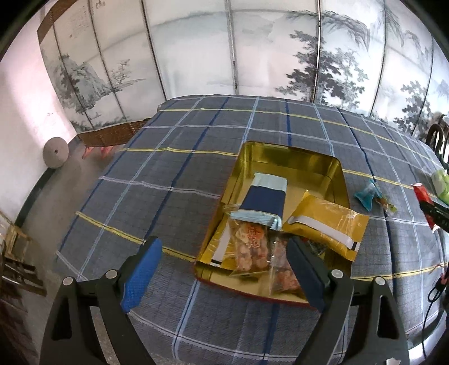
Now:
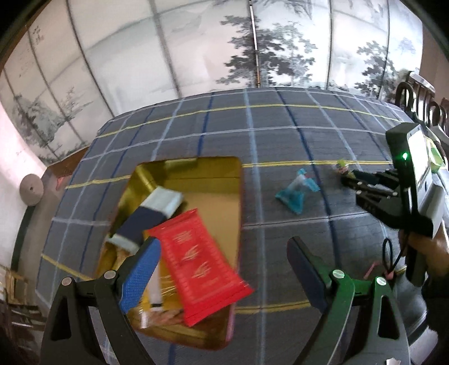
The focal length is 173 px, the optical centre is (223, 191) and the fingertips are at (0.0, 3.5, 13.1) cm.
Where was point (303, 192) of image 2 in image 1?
[372, 196]
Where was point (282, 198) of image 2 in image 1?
[358, 197]
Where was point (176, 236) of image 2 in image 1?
[322, 211]
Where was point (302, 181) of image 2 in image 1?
[373, 188]
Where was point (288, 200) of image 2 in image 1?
[362, 200]
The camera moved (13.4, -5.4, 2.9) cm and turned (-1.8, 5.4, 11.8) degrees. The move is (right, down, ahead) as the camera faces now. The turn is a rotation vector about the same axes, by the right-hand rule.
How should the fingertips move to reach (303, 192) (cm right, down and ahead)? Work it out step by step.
In image 1: (372, 196)
Lens distortion: too large to triangulate
Depth by eye ~ 22.3 cm
Right of the camera ~ 11.1 cm
Down from the camera ~ 0.2 cm
Offset = (right, down, depth) - fingertips = (11.1, 0.2, 22.3) - (0.0, 3.5, 13.1) = (11.1, -3.3, 9.2) cm
Between the fingers? no
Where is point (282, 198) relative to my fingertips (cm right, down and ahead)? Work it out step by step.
In image 1: (358, 197)
Lens distortion: too large to triangulate
Depth by eye ~ 23.6 cm
Right of the camera ~ 8.3 cm
Down from the camera ~ 1.0 cm
Offset = (right, down, depth) - fingertips = (8.3, 1.0, 23.6) - (0.0, 3.5, 13.1) = (8.3, -2.5, 10.5) cm
Between the fingers? no
